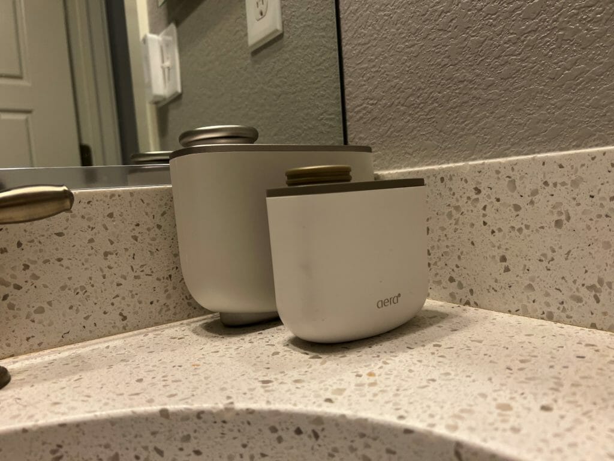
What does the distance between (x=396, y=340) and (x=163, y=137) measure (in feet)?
1.63

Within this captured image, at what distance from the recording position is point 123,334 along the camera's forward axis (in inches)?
18.3

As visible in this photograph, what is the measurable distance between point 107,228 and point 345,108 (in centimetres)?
32

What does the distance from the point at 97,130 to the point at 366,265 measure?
45 centimetres

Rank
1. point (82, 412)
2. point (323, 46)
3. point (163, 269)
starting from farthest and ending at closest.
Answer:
point (323, 46), point (163, 269), point (82, 412)

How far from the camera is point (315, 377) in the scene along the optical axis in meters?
0.32

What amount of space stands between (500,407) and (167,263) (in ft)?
1.15

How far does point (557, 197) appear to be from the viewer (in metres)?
0.37

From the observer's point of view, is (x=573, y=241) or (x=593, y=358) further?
(x=573, y=241)

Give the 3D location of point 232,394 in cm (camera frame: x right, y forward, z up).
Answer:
(-5, 30, -11)

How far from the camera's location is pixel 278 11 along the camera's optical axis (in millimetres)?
670

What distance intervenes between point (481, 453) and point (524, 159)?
0.26 m

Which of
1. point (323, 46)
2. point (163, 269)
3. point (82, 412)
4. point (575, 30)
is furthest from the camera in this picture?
point (323, 46)

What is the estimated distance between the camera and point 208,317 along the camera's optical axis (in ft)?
1.68

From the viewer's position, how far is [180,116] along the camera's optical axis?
78 cm

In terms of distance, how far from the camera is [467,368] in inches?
12.2

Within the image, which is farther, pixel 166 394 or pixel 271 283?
pixel 271 283

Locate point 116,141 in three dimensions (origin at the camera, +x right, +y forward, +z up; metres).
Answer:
(-0.26, 0.63, 0.12)

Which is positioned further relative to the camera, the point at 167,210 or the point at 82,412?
the point at 167,210

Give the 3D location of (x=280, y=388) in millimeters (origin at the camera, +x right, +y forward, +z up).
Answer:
(-17, 303, -103)

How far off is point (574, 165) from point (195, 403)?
327 millimetres

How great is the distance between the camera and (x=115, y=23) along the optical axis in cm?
71

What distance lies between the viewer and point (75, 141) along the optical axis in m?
0.58
